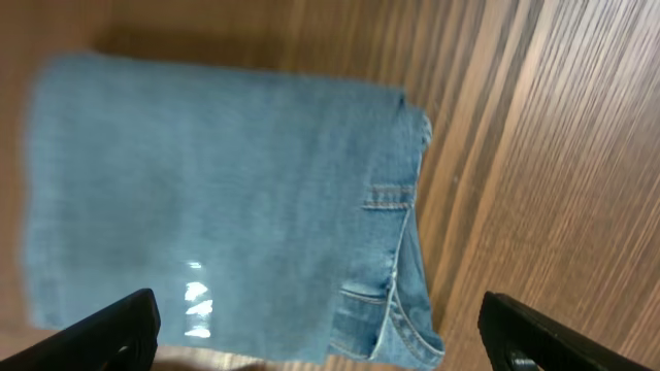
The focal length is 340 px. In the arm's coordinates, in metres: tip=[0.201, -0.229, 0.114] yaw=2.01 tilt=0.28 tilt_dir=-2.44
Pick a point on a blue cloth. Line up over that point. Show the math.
Blue cloth: pixel (223, 178)
Where the gripper would land: (338, 231)
Offset right in the image ≈ -0.061 m
Offset up in the image ≈ 0.024 m
Image right, in the arm's axes = (cos(yaw), sin(yaw)) = (cos(2.01), sin(2.01)) = (-0.425, 0.905)
Image up, in the arm's axes = (-sin(yaw), cos(yaw)) = (-0.905, -0.425)
Move = offset right × image right + offset up × image up = -0.061 × (-0.425, 0.905) + 0.024 × (-0.905, -0.425) = (0.004, -0.065) m
Target = tip + move = (0.201, -0.229) + (0.004, -0.065) = (0.205, -0.294) m
Distance to move = √(0.004² + (-0.065)²) = 0.065 m
Already lined up (within 0.02 m)? 0.065 ≥ 0.02, so no
